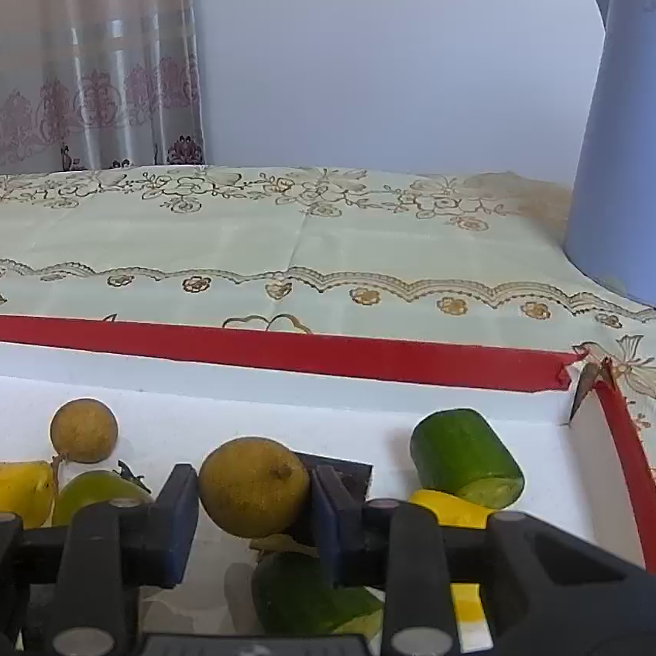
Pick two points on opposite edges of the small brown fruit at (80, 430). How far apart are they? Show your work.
Actual size ~ 2.8 cm
Endpoints: (49, 430), (118, 430)
Size in the image = 118 - 49 = 69 px
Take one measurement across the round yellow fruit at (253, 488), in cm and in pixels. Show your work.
Actual size ~ 2.4 cm
Endpoints: (253, 437), (253, 537)
Size in the image = 537 - 437 = 100 px
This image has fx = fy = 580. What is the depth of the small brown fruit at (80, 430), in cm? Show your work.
Distance from the camera = focal length * actual size / size in the image = 580 * 2.8 / 69 = 23.5 cm
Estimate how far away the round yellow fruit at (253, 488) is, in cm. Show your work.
Distance from the camera = focal length * actual size / size in the image = 580 * 2.4 / 100 = 13.9 cm
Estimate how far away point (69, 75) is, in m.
1.056
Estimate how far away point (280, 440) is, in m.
0.238
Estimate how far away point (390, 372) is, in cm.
24.2
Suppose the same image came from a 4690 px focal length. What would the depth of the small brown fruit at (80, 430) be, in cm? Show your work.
Distance from the camera = focal length * actual size / size in the image = 4690 * 2.8 / 69 = 190.3 cm
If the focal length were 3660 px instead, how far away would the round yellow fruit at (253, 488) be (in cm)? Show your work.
Distance from the camera = focal length * actual size / size in the image = 3660 * 2.4 / 100 = 87.8 cm
